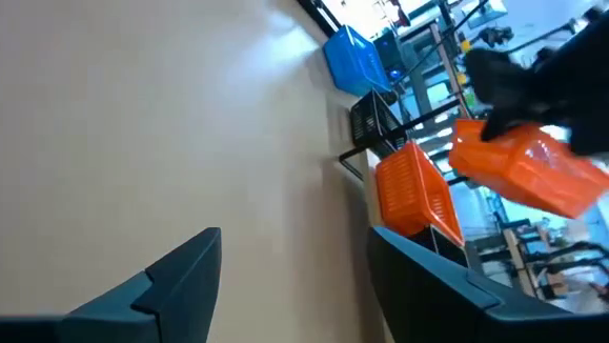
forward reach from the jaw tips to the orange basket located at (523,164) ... 23 cm
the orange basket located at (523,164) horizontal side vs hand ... right
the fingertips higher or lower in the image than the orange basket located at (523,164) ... lower
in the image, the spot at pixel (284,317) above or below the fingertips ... below
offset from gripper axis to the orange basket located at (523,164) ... 24 cm right, 4 cm down
